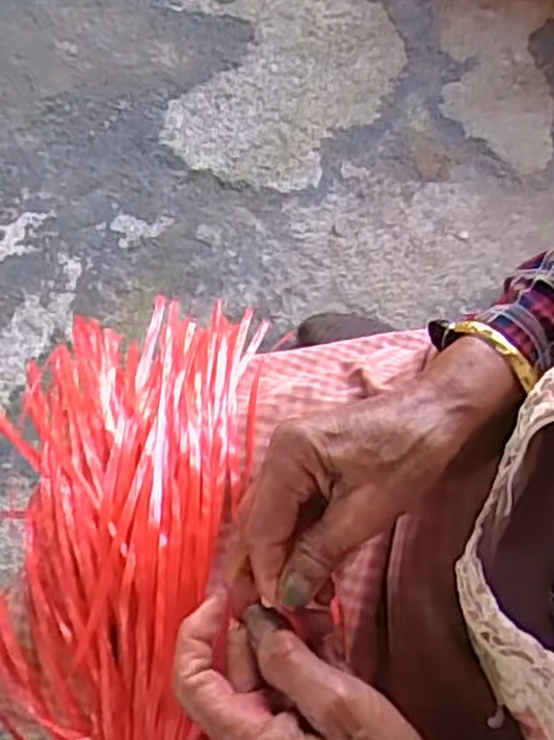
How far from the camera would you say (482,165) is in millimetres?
982

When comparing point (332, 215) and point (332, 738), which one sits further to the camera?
point (332, 215)

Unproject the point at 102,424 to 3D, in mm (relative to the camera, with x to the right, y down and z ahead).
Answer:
(-112, 34, 516)

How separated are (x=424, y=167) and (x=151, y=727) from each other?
2.405 ft

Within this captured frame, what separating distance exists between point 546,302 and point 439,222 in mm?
555

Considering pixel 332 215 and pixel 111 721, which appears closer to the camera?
pixel 111 721

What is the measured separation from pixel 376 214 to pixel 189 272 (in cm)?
23.7

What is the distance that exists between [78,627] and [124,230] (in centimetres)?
57.8

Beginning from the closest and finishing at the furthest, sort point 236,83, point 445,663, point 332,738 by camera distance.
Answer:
point 332,738 → point 445,663 → point 236,83

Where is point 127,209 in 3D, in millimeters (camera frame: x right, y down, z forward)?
(-182, -195, 955)

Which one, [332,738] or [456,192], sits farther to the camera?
[456,192]

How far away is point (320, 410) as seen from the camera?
50.9cm

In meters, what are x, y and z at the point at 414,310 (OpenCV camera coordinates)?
(0.157, -0.070, 0.924)

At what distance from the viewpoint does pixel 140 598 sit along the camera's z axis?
1.483 feet

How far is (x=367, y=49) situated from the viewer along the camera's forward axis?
3.362 feet

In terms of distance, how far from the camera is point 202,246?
3.104 feet

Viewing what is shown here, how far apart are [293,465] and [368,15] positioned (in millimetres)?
848

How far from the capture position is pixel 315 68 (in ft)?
3.32

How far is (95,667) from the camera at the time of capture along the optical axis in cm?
45.9

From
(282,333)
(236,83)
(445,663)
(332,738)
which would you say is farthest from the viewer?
(236,83)

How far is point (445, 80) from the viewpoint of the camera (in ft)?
3.33

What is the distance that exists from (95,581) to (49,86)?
0.74 meters

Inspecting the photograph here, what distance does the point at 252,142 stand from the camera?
984 mm
